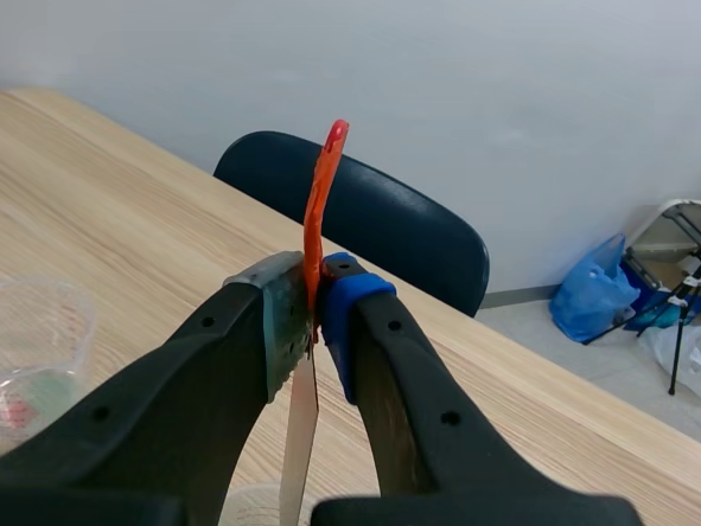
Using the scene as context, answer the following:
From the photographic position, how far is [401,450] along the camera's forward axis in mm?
69

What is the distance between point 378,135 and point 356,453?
2.820 feet

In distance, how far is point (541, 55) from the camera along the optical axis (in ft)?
3.710

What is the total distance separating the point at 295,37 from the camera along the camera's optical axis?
2.917 ft

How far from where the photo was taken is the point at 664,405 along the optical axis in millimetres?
1770

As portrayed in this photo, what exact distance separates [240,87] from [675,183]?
1702 millimetres

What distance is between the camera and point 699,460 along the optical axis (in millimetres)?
489

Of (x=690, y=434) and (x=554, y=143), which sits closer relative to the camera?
(x=554, y=143)

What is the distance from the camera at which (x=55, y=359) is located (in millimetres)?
386

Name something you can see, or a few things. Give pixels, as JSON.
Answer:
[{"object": "scraper", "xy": [300, 433]}]

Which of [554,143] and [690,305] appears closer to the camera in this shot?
[554,143]

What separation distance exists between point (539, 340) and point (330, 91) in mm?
1368

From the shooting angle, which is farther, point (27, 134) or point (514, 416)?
point (27, 134)

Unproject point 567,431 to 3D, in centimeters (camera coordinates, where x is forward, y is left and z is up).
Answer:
(47.5, -22.5, -17.5)

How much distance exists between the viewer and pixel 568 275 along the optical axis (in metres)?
1.893

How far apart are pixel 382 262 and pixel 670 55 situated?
1.238 m

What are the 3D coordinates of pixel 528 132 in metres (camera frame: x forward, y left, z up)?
(1.291, -0.501, 0.370)

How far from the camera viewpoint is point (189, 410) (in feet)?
0.247
